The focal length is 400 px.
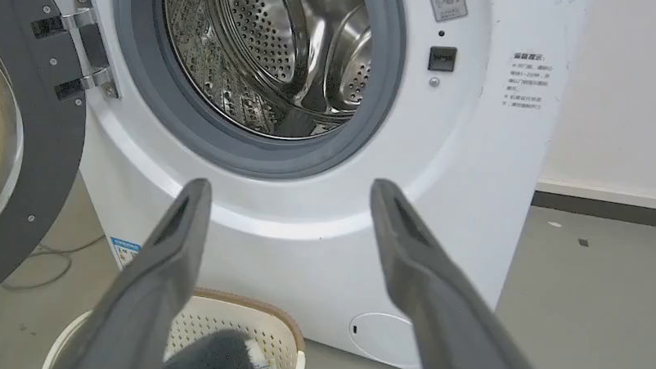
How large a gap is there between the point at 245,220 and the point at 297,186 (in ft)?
0.346

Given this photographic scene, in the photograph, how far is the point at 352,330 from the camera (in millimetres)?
610

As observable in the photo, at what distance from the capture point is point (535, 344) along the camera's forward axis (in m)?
0.705

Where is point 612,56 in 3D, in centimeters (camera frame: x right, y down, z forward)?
(52.4, -23.6, 77.8)

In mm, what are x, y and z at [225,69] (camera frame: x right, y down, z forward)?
(-205, -231, 782)

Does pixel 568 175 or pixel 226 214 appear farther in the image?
pixel 568 175

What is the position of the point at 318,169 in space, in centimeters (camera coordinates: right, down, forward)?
(-1.2, -1.8, 48.6)

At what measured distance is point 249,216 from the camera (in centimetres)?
56.4

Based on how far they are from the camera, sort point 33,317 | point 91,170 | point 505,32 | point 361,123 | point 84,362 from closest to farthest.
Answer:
point 84,362
point 505,32
point 361,123
point 91,170
point 33,317

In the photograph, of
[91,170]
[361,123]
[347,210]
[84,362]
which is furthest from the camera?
[91,170]

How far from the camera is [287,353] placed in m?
0.530

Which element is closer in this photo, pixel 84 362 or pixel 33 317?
pixel 84 362

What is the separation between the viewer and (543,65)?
13.28 inches

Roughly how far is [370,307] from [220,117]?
336 mm

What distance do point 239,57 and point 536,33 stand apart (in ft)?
1.951

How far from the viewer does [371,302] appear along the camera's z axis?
562 mm

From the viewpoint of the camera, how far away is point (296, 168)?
0.494 meters

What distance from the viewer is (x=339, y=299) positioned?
57.8 centimetres

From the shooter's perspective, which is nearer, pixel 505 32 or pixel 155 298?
pixel 155 298

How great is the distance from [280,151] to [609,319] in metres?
0.669

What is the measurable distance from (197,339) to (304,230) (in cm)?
22.7

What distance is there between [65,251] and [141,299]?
1.007 meters

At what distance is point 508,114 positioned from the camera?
0.368m
